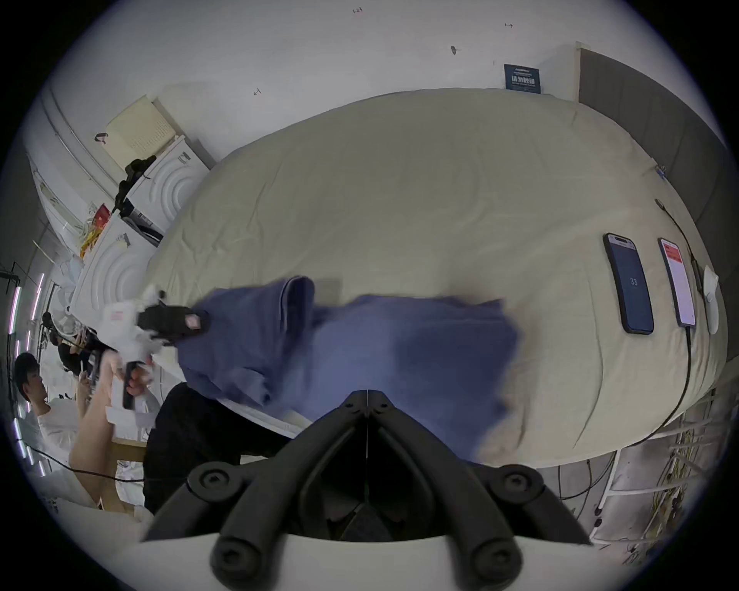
- farther one between the spot at pixel 378,171 and the spot at pixel 492,162: spot at pixel 378,171
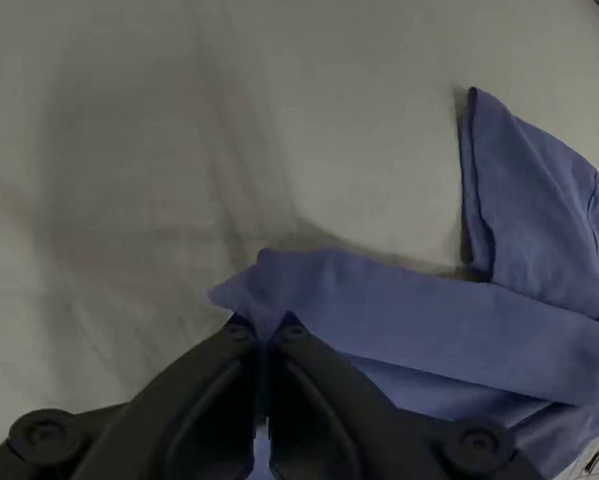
- farther one between the bed sheet near 84,105 and the spot at pixel 482,291: spot at pixel 482,291
